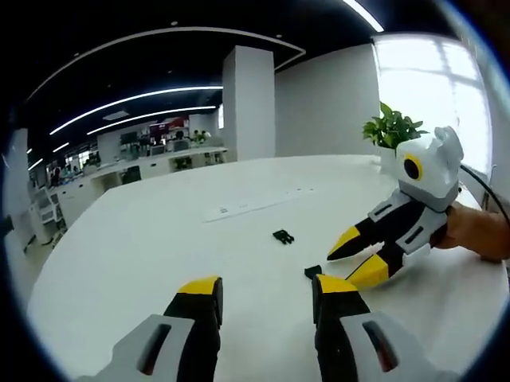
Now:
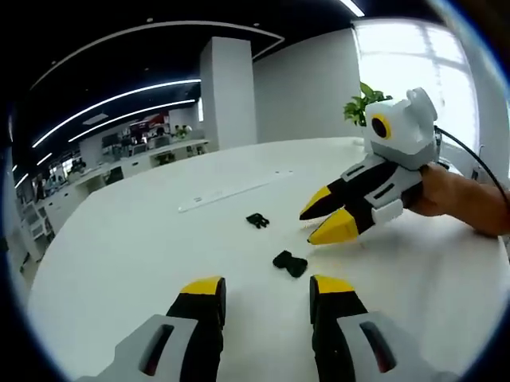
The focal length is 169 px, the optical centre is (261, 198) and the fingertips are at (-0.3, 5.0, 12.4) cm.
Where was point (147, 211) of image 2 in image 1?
[169, 217]
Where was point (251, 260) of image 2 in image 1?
[278, 274]
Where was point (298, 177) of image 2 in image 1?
[321, 196]
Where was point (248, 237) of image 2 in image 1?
[273, 253]
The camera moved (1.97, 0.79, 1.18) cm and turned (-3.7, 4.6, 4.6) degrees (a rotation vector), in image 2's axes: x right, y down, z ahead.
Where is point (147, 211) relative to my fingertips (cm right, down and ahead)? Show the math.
Same point in image 1: (169, 217)
Lens distortion: too large to triangulate
Estimated depth ≈ 26.6 cm
Right of the camera ≈ -21.8 cm
Down from the camera ≈ 2.4 cm
Offset = (right, down, depth) − fingertips = (-21.8, 2.4, 26.6) − (-0.3, 5.0, 12.4) = (-21.5, -2.6, 14.2) cm
Between the fingers? no
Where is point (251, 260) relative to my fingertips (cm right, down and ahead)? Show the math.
Same point in image 1: (278, 274)
Lens distortion: too large to triangulate
Estimated depth ≈ 15.4 cm
Right of the camera ≈ -1.0 cm
Down from the camera ≈ 5.9 cm
Offset = (right, down, depth) − fingertips = (-1.0, 5.9, 15.4) − (-0.3, 5.0, 12.4) = (-0.7, 0.9, 3.0) cm
Between the fingers? no
